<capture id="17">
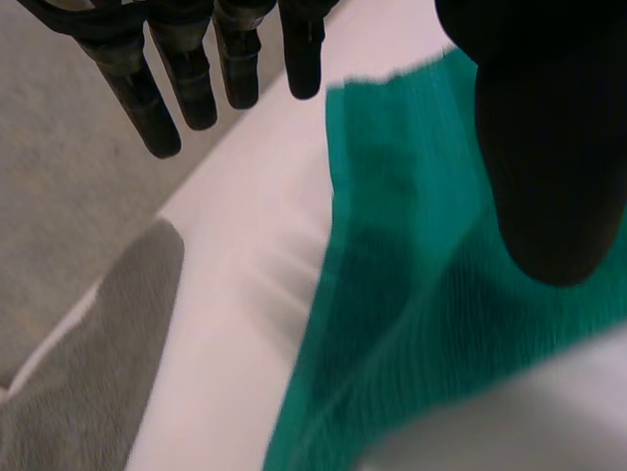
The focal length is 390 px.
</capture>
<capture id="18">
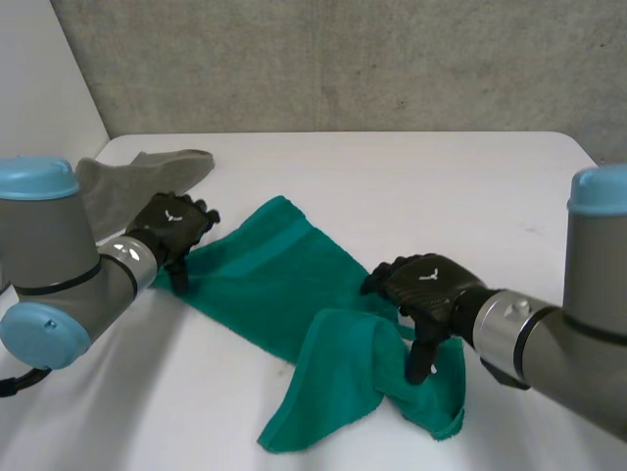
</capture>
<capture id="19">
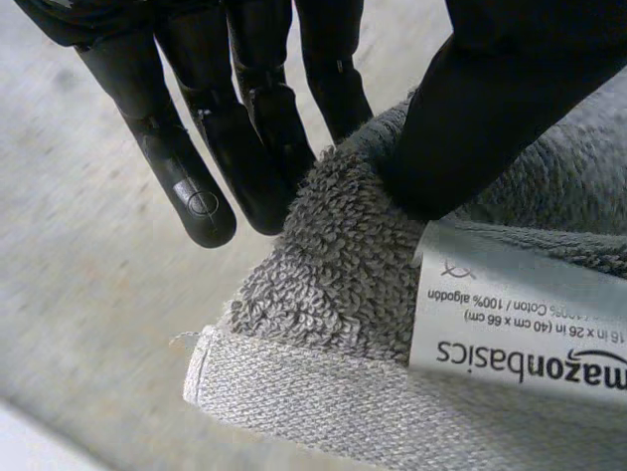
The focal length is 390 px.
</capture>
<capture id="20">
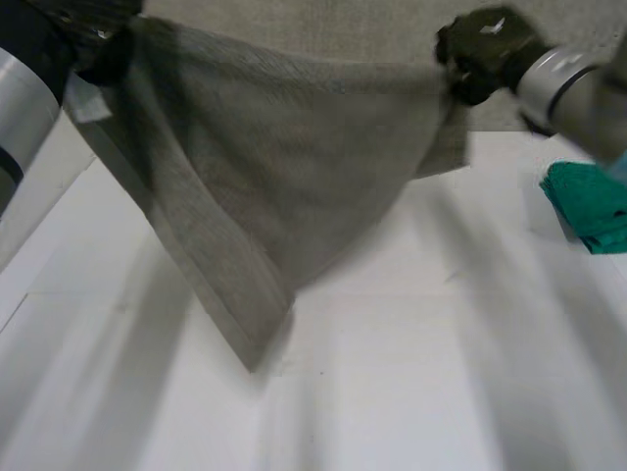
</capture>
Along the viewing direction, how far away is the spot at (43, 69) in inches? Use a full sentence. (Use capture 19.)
The camera is separated from the spot at (43, 69) by 30 in.
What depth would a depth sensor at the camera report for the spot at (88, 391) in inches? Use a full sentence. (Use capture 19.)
In camera coordinates, the spot at (88, 391) has a depth of 26 in.
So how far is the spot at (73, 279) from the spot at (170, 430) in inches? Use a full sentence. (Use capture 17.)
distance from the spot at (73, 279) to the spot at (170, 430) is roughly 16 in
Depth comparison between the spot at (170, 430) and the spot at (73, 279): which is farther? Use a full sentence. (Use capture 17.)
Of the spot at (170, 430) and the spot at (73, 279), the one with the larger depth is the spot at (73, 279).
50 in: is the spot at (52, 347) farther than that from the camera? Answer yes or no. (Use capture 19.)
No
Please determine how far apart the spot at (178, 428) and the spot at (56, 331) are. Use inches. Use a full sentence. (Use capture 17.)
The straight-line distance between the spot at (178, 428) and the spot at (56, 331) is 17 in.
